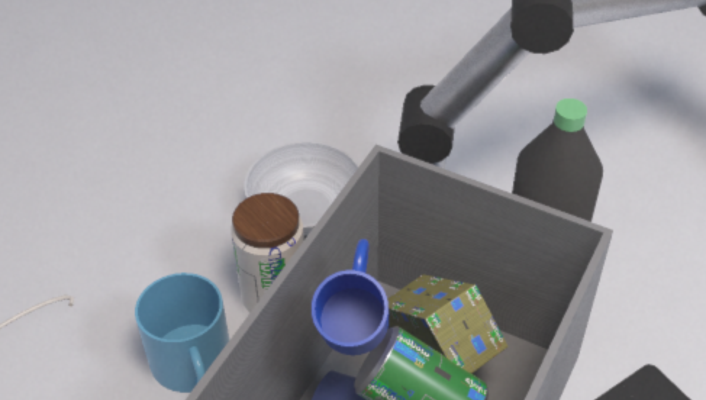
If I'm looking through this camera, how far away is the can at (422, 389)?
Roughly 90.6 cm

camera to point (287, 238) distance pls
Roughly 106.5 cm

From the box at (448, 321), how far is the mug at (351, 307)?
Roughly 10.3 cm

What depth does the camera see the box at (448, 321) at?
Roughly 98.5 cm

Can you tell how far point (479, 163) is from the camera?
Roughly 132.9 cm

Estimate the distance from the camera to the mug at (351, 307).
Roughly 95.4 cm

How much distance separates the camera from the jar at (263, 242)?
Roughly 105.5 cm

